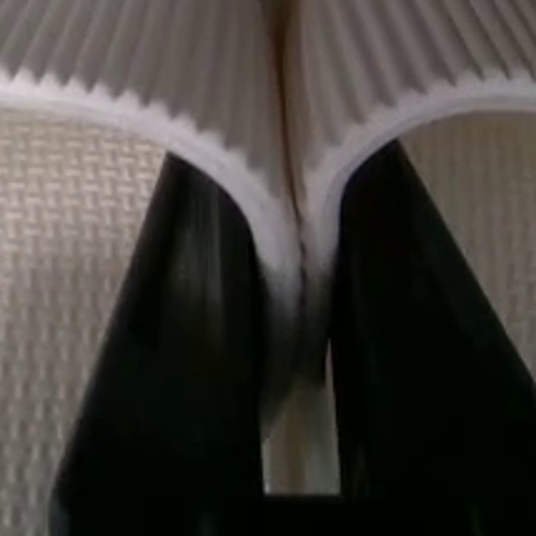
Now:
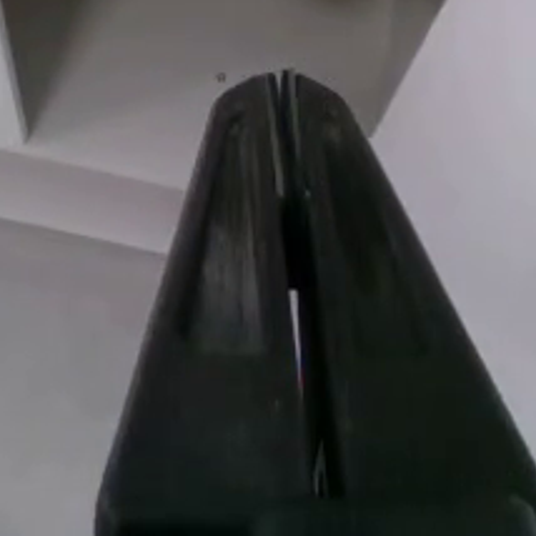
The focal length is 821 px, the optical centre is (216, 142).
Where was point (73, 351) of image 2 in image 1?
out of view
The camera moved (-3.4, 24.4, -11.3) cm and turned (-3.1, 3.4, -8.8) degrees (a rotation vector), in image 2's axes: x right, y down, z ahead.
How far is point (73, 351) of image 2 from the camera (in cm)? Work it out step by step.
Match in image 1: out of view, so can't triangulate
Estimated depth ≈ 70.5 cm
